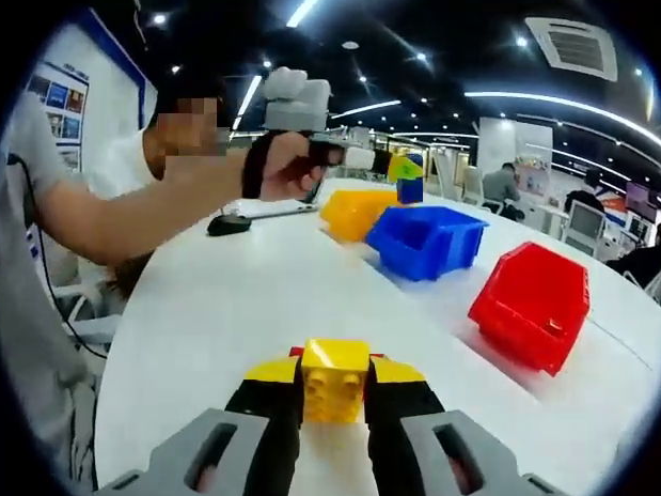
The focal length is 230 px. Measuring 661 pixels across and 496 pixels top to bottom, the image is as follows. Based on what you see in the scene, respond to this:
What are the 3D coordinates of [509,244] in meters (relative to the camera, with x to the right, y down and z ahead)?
(0.462, -0.013, 0.448)

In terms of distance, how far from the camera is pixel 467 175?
2480 mm

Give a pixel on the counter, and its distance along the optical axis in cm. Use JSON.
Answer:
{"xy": [233, 305], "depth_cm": 23.0}

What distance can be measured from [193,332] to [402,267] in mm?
265

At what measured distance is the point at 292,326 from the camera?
0.206m

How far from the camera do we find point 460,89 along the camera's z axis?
267.8 cm

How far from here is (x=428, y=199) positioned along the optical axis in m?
0.975

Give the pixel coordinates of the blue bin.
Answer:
(425, 241)

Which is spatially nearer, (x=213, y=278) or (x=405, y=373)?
(x=405, y=373)

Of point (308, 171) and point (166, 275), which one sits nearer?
point (308, 171)

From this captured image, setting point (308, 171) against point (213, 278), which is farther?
point (213, 278)

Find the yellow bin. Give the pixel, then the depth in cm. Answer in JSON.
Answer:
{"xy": [352, 212], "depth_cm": 41.2}

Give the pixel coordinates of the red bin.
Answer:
(532, 305)

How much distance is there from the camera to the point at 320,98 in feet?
0.680

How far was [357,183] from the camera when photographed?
1.375 metres

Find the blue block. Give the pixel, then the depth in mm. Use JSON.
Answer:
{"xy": [410, 190], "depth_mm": 255}

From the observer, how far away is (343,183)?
1.348m

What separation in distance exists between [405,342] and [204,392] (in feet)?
0.582

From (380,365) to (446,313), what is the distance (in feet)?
0.562

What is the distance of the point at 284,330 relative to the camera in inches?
7.89

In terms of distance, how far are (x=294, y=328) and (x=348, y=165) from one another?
175 mm

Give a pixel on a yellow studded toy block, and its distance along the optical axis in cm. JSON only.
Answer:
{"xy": [333, 382], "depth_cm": 9.2}

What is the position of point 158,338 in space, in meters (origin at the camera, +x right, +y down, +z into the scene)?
(-0.173, 0.089, 0.164)
